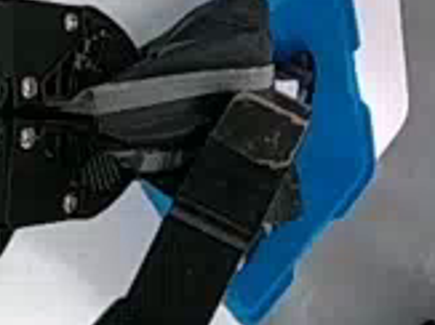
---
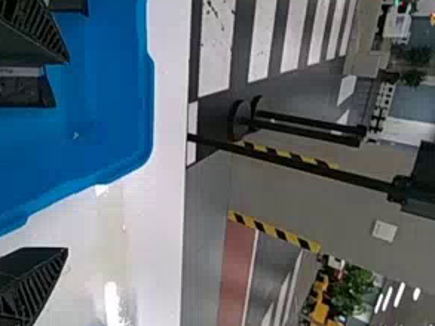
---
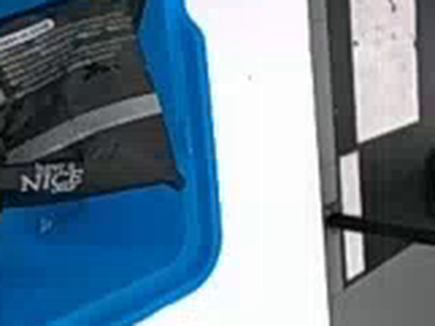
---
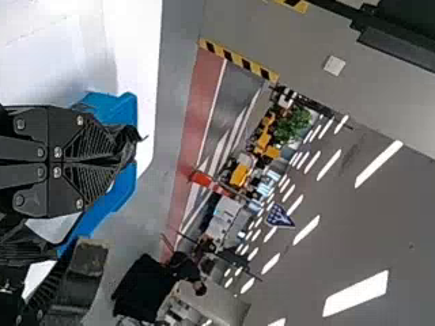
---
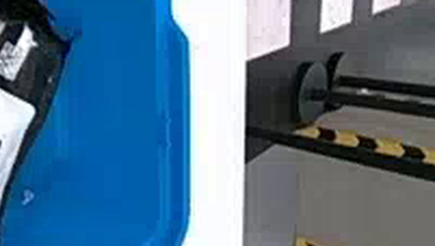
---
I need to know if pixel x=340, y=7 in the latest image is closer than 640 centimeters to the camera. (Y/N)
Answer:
Y
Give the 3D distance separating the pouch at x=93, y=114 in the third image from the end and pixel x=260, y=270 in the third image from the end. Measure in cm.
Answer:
Approximately 23.5 centimeters.
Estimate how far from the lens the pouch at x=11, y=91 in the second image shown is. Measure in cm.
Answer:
Estimated at 25.5 centimeters.
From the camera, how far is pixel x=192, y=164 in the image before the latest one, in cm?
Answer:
Maybe 486.4 centimeters.
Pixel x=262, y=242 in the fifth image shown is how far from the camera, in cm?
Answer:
Depth: 240.2 centimeters.
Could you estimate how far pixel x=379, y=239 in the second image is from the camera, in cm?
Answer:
230.5 centimeters from the camera.
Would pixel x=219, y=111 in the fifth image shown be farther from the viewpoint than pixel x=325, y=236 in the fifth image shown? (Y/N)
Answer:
N
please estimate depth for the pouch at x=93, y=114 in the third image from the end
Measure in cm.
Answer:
21.3 centimeters.
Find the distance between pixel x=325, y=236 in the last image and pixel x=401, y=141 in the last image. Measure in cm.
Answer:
I get 62.2 centimeters.
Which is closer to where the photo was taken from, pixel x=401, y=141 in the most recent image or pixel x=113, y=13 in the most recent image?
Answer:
Pixel x=113, y=13 in the most recent image is closest.
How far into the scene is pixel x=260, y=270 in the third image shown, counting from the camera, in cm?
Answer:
41.4 centimeters from the camera.
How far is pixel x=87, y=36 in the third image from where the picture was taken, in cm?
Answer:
21.1 centimeters or so.
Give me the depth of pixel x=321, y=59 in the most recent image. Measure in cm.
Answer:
Somewhere near 255.0 centimeters.
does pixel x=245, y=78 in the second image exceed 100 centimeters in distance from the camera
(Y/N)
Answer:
Y
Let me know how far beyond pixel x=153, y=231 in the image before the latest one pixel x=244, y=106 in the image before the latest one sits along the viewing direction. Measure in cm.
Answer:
About 171.5 centimeters further away.
